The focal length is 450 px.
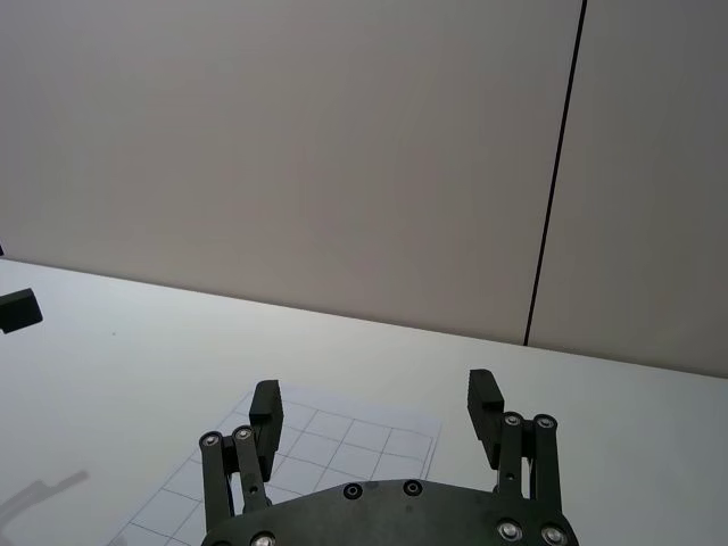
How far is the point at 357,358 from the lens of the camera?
0.524 meters

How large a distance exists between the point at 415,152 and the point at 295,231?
0.190 metres

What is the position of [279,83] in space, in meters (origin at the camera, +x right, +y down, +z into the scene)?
(-0.095, -0.222, 0.521)

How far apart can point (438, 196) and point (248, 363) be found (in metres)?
0.290

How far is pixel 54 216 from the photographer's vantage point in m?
0.713

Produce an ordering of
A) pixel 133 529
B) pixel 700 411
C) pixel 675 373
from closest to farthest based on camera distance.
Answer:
pixel 133 529 → pixel 700 411 → pixel 675 373

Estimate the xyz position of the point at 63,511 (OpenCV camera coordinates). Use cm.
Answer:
(-22.5, 18.0, 33.5)

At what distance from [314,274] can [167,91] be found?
0.300 meters

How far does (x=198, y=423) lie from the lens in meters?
0.424

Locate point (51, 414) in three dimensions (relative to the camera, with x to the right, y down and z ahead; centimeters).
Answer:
(-29.9, 13.7, 43.0)

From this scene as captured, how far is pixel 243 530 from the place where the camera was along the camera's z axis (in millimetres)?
98

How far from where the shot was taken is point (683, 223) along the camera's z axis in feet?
1.462

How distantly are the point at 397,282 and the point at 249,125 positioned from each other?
0.269 metres

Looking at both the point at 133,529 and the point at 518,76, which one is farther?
the point at 518,76

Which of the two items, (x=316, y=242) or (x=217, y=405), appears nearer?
(x=217, y=405)

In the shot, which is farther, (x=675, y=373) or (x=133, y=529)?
(x=675, y=373)

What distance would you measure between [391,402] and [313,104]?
13.57 inches

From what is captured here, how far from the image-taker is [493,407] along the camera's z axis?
0.151 meters

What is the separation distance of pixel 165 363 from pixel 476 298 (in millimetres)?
373

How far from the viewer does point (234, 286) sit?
656mm

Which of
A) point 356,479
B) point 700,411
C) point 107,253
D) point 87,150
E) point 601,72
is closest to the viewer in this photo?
point 356,479

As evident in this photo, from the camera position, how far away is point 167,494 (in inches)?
13.87

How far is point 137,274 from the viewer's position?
2.309 feet
